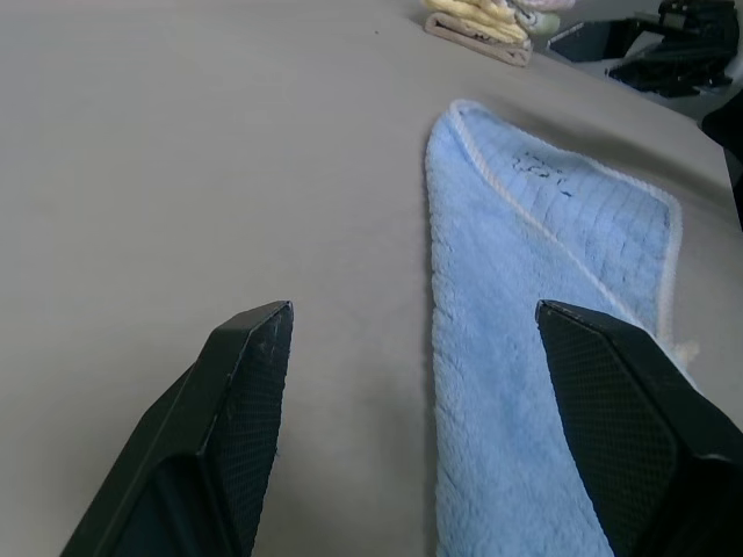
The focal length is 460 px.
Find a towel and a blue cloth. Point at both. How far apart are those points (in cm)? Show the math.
Towel: at (468, 34), depth ≈ 62.0 cm
Blue cloth: at (535, 223), depth ≈ 28.2 cm
Offset across the image ≈ 30.3 cm
Depth offset = 62.0 − 28.2 = 33.8 cm
Distance = √(offset across the image² + depth offset²) = √(30.3² + 33.8²) = 45.4 cm
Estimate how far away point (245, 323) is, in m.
0.085
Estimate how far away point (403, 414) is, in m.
0.159
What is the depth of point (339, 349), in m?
0.174
